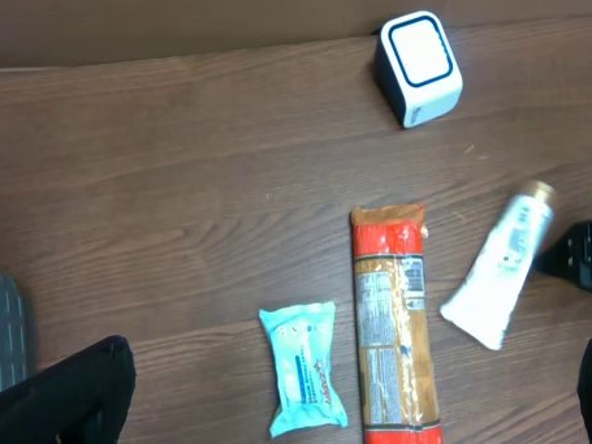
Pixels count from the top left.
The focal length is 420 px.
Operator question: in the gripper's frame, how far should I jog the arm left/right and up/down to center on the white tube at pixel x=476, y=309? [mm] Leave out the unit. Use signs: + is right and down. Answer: (+149, +253)
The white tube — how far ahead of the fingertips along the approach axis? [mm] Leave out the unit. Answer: 328
